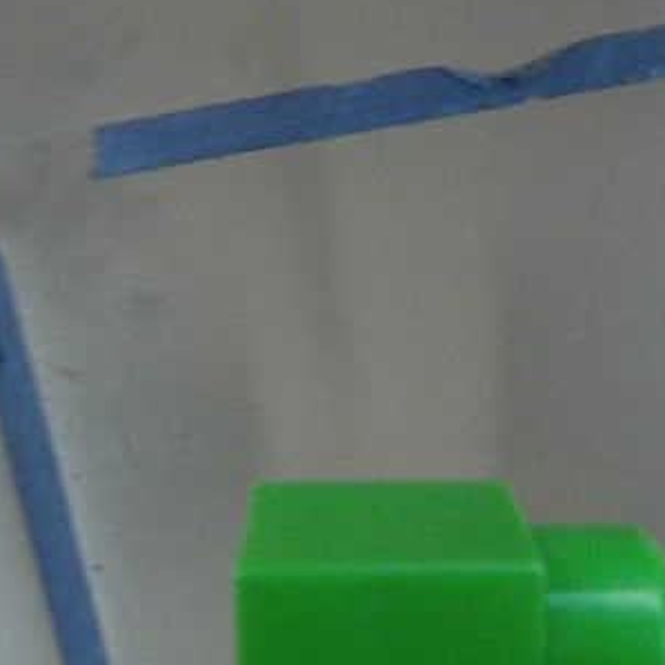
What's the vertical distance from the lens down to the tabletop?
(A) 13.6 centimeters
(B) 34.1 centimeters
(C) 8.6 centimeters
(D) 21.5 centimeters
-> D
